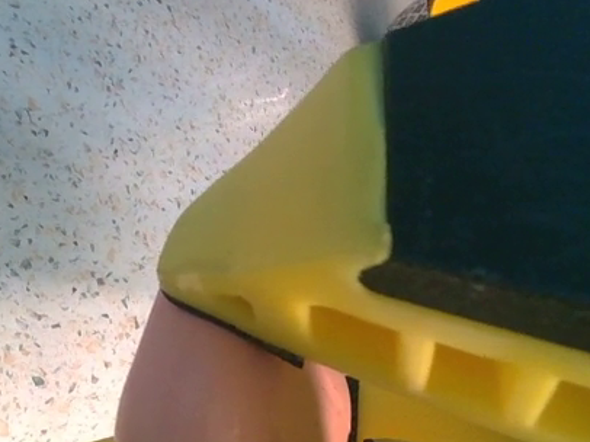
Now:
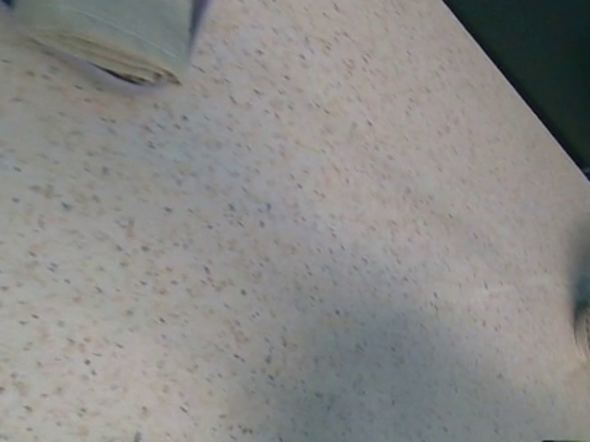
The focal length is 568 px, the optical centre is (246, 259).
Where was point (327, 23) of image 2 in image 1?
out of view
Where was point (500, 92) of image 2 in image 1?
out of view
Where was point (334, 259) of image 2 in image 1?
out of view
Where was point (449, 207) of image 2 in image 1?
out of view
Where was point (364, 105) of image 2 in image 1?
out of view
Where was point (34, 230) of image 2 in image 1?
out of view
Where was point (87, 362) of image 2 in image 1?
out of view
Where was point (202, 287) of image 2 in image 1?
out of view
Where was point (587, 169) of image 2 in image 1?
out of view
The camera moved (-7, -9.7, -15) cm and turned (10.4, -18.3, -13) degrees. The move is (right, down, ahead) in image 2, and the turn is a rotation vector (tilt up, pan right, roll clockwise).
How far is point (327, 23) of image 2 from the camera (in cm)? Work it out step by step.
Same point in image 1: out of view, so can't triangulate
Depth ≈ 37.5 cm
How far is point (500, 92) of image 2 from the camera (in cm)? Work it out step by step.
Same point in image 1: out of view, so can't triangulate
Depth ≈ 53.3 cm
